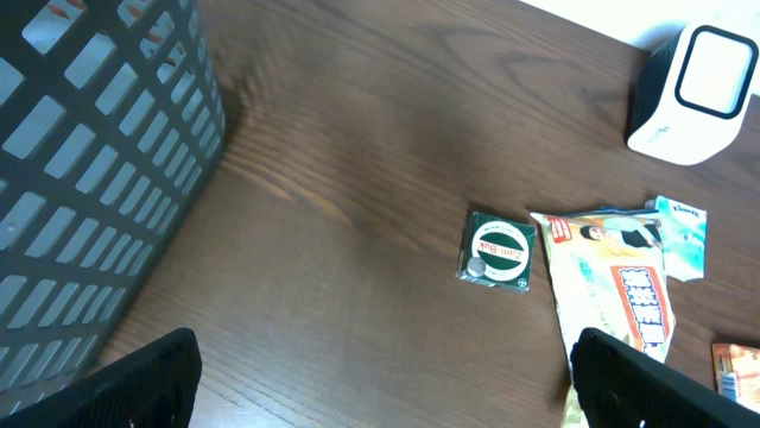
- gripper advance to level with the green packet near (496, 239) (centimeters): 24
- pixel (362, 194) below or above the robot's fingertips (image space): above
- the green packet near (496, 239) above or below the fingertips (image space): above
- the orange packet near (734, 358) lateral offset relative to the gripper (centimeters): 34 right
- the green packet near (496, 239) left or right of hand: right
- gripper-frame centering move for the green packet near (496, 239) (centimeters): 11 right, 11 down
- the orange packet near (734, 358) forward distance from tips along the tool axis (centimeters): 20
